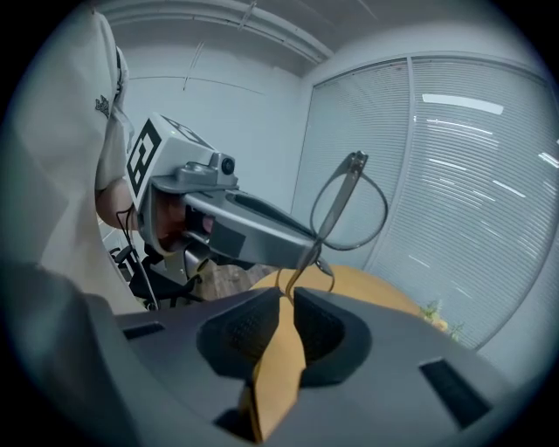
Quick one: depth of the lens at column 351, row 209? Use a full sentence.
By my estimate, the lens at column 351, row 209 is 38.6 inches from the camera.

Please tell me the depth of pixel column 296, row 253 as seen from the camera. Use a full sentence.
Pixel column 296, row 253 is at a depth of 4.2 inches.

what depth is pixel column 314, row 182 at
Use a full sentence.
The z-distance from the camera to pixel column 314, row 182 is 51.0 inches.

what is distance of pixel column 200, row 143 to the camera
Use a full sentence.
The distance between the lens and pixel column 200, row 143 is 4.8 inches.

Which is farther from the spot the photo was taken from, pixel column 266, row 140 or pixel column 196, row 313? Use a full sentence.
As for pixel column 266, row 140 and pixel column 196, row 313, the farther away is pixel column 266, row 140.

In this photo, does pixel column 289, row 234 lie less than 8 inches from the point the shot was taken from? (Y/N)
Y

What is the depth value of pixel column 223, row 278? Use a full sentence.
In this image, the depth of pixel column 223, row 278 is roughly 50.7 inches.

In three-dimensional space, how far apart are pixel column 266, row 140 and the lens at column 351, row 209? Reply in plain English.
Straight-line distance, pixel column 266, row 140 to the lens at column 351, row 209: 47.1 inches.

